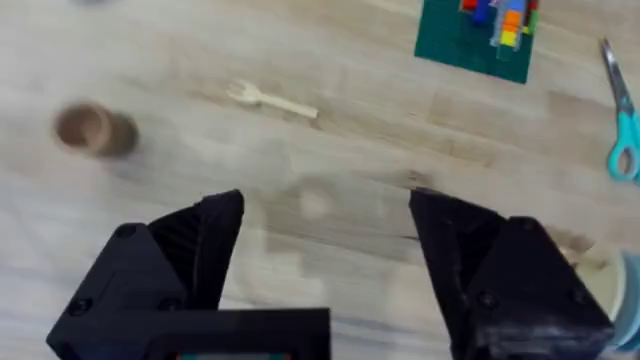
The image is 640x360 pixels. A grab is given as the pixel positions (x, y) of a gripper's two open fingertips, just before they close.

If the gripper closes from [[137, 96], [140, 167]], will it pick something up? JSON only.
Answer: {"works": false, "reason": "misses"}

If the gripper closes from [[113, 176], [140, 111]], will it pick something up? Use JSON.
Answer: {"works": false, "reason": "slips"}

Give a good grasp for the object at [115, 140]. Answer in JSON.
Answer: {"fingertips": [[81, 165], [110, 100]]}

